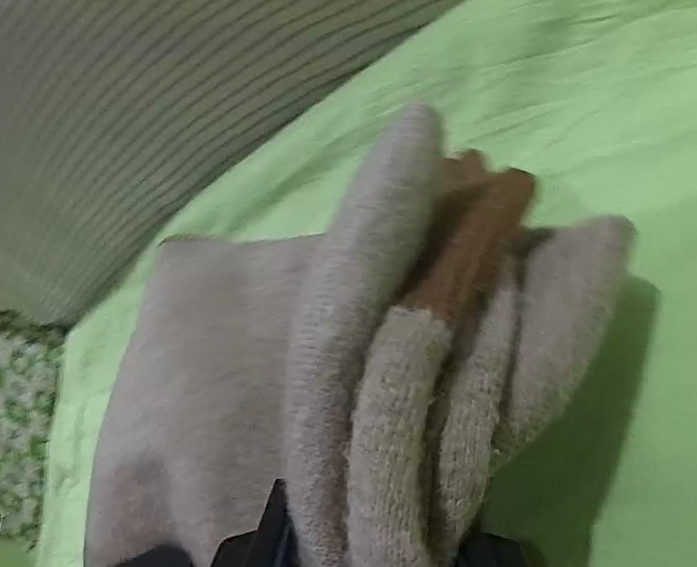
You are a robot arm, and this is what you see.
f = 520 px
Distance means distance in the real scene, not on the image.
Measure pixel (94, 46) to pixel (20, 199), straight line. 19.5 centimeters
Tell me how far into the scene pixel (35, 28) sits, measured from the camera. 27.3 centimeters
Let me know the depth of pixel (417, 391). 10.4 centimeters
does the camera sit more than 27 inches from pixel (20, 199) No
